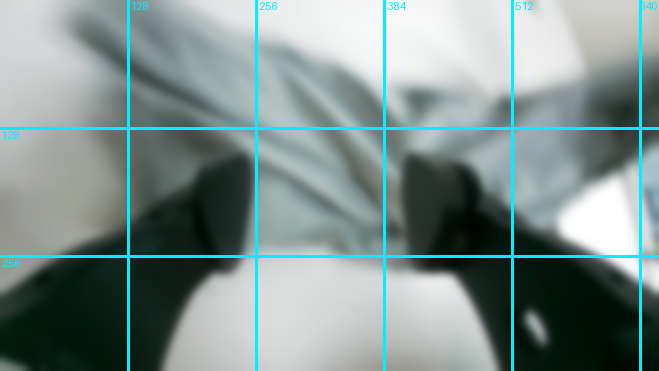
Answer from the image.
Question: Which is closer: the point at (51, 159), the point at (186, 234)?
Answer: The point at (186, 234).

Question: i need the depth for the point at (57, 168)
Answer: 14.3cm.

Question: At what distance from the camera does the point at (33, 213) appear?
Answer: 13.5cm.

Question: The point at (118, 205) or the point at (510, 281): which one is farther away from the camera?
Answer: The point at (118, 205).

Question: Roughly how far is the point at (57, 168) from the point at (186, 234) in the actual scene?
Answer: 12.6cm.

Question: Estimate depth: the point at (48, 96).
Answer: 15.0cm.

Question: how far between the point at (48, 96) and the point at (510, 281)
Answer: 22.8cm.

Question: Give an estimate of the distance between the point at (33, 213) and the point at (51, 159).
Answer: 2.8cm.

